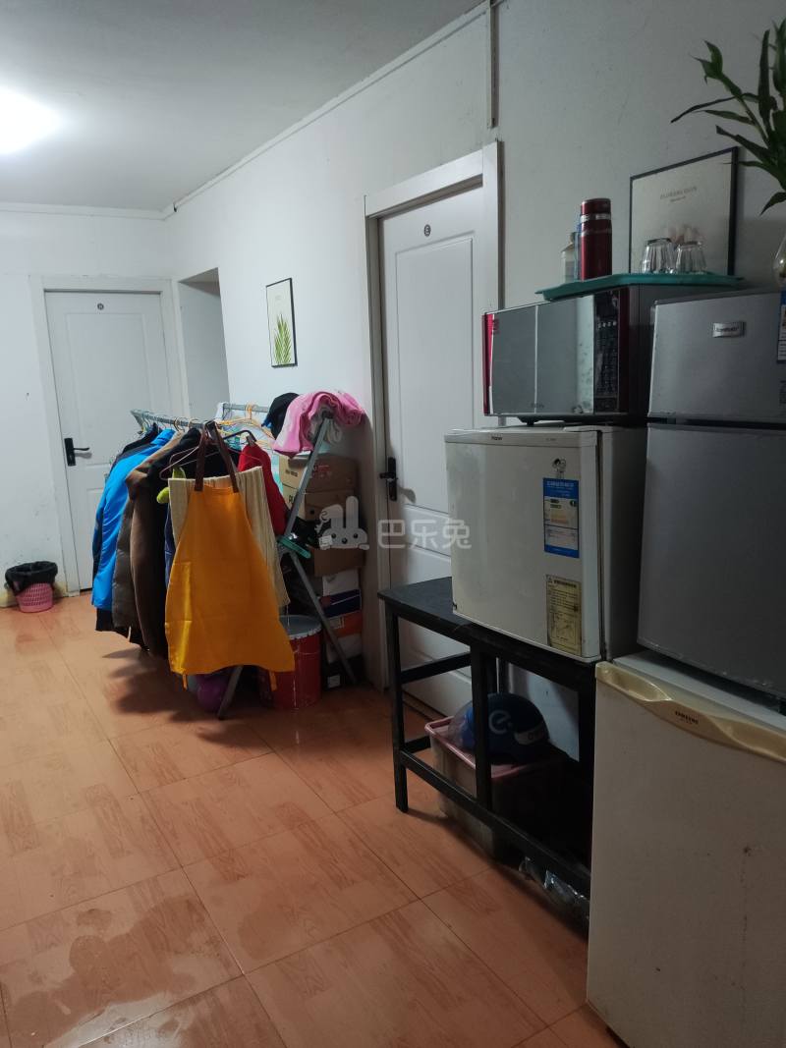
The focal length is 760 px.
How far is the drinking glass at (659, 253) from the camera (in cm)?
162.0
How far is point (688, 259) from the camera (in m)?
1.63
